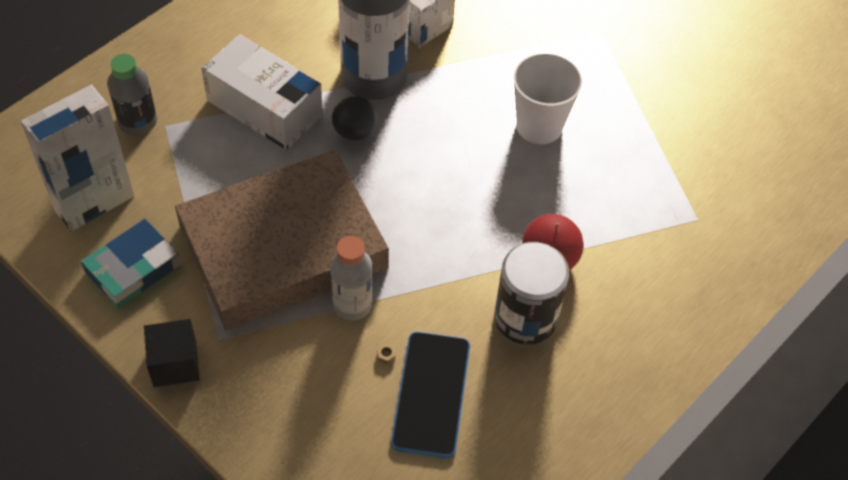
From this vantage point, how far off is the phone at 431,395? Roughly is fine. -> 4 feet.
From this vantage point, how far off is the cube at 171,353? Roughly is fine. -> 4 feet.
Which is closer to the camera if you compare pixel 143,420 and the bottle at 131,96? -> The bottle at 131,96.
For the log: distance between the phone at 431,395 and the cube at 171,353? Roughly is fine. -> 1 foot.
